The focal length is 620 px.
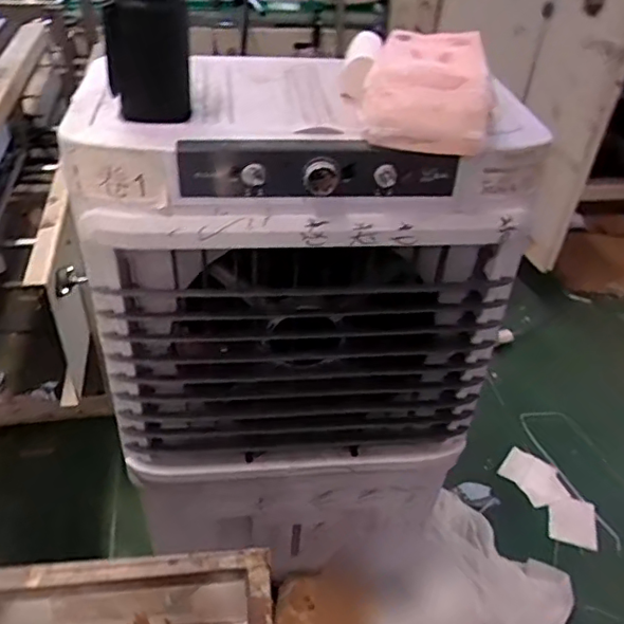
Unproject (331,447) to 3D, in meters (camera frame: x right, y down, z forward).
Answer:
(0.040, 0.276, 1.252)

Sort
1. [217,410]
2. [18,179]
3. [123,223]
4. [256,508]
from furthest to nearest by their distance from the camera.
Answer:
[18,179], [256,508], [217,410], [123,223]

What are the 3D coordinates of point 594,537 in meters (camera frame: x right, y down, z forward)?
(0.961, 0.767, 2.099)

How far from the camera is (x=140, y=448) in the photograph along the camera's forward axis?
3.835 ft

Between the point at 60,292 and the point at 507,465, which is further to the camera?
the point at 507,465

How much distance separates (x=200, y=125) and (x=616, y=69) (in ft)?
6.932

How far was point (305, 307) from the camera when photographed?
3.433 feet

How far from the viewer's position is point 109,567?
0.800 metres

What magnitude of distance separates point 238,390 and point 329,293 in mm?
284

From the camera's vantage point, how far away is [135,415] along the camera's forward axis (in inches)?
43.86

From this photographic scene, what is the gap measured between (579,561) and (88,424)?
1.703 m

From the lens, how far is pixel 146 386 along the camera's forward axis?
1091mm

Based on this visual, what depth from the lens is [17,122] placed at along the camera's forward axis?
2061 mm

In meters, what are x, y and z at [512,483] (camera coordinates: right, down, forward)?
(0.723, 0.620, 2.230)

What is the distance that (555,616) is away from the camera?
1760 millimetres

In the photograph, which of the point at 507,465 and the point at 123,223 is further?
the point at 507,465

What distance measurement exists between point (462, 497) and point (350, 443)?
39.85 inches

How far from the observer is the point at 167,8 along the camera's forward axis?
79.3 cm

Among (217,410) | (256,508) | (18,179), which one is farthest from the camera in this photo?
(18,179)

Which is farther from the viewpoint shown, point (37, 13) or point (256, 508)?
point (37, 13)

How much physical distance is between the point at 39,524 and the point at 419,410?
1468 millimetres

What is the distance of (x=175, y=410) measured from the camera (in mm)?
1132

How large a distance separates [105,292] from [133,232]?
0.134m
